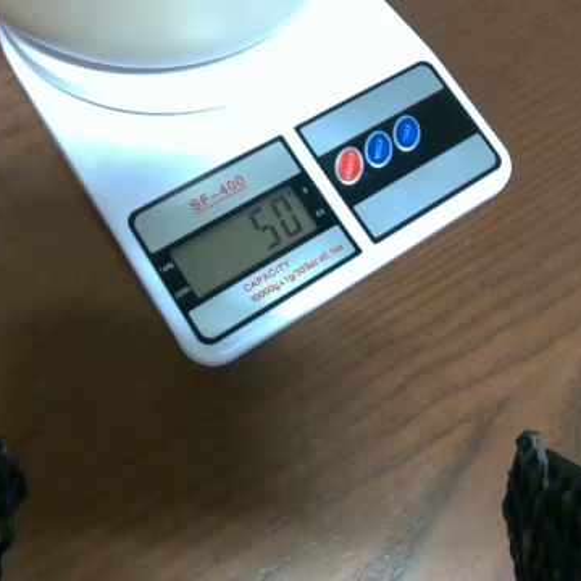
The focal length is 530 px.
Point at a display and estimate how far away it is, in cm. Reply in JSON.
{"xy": [273, 223], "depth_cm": 19.1}
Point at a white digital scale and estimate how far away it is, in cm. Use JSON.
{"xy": [276, 162], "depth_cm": 19.7}
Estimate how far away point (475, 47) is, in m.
0.25
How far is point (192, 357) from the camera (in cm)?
17.7
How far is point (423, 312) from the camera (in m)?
0.20
